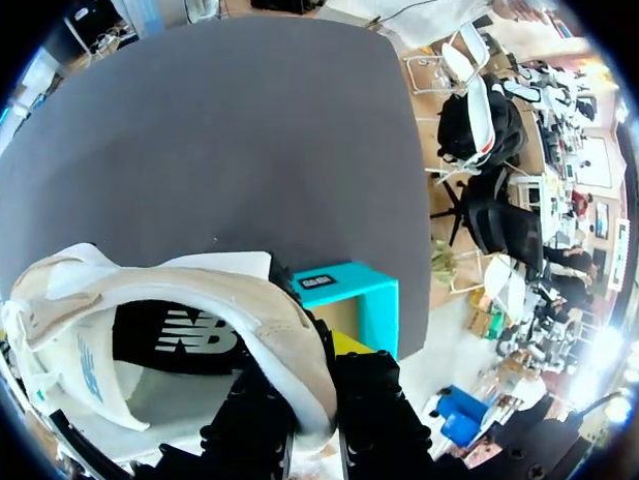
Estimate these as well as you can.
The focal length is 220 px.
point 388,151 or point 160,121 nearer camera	point 160,121
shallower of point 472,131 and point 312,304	point 312,304
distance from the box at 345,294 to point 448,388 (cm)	305.6
